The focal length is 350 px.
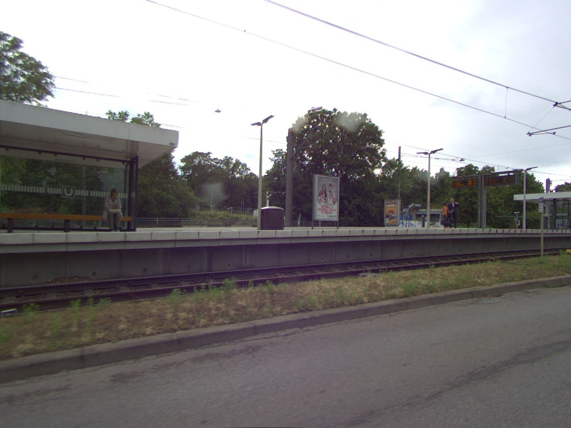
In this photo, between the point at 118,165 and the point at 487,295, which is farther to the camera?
the point at 118,165

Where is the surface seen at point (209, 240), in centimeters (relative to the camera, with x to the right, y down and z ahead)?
(-203, 69, 931)

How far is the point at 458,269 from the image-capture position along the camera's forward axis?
892 cm

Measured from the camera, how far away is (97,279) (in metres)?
8.00

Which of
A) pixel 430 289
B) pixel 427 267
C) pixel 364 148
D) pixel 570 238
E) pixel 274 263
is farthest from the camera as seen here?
pixel 364 148

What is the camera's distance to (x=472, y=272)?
8809 mm

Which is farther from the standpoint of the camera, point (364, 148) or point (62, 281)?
point (364, 148)

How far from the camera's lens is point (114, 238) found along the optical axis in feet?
25.9

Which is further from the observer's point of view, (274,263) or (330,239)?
(330,239)

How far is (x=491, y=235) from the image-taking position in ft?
61.9

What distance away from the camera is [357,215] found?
1703 inches

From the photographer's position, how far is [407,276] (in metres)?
7.87

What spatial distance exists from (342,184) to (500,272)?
36307 millimetres

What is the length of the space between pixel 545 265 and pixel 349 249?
5.70 meters

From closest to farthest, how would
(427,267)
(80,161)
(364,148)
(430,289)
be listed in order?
1. (430,289)
2. (427,267)
3. (80,161)
4. (364,148)

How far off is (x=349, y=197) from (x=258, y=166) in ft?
98.3

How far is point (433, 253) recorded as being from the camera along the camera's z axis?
13655mm

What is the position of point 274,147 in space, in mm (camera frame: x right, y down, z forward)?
(-1387, -7823, 42944)

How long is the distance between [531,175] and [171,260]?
291ft

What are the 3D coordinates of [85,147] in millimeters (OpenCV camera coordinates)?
(-5604, -1802, 9560)

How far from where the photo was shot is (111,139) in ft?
28.4

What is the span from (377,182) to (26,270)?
41.5m

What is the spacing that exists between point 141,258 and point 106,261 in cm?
82
